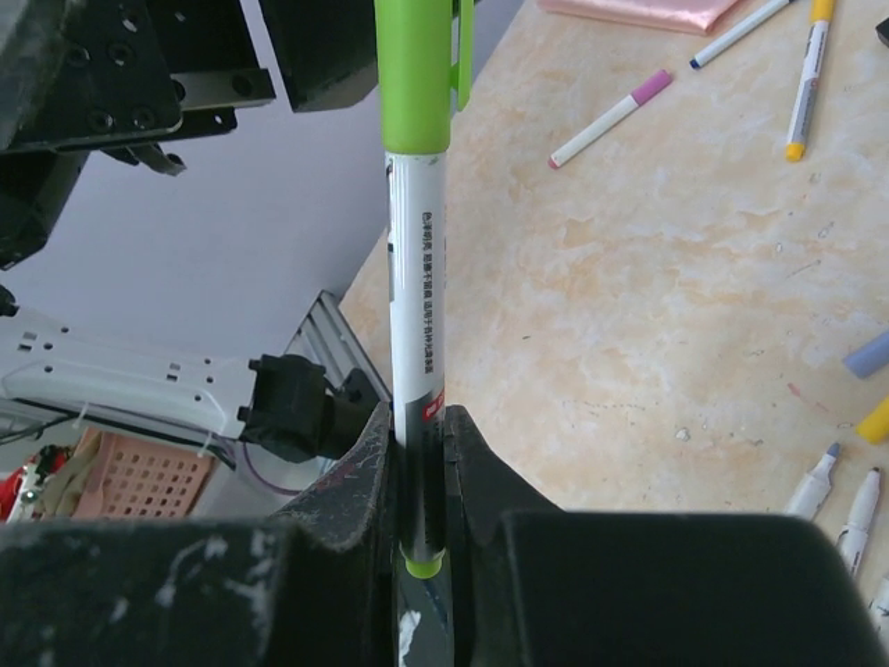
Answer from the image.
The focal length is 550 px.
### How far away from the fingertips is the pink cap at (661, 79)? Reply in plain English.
roughly 42.0 cm

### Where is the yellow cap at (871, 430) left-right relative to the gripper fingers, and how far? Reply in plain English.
Estimate: 20.9 cm right.

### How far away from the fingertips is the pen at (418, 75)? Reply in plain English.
Approximately 9.2 cm.

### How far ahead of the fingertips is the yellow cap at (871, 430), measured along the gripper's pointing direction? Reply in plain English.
Something like 5.1 cm.

